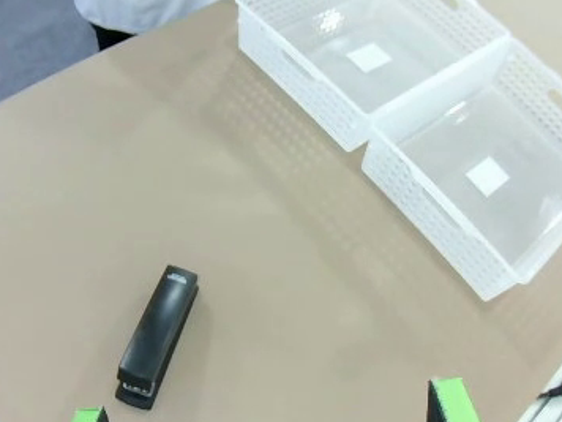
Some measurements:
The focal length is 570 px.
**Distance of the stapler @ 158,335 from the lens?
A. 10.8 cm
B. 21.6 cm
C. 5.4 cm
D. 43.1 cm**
D.

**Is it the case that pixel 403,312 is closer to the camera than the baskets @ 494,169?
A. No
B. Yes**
B.

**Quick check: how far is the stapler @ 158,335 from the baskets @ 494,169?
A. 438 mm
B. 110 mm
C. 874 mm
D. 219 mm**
A.

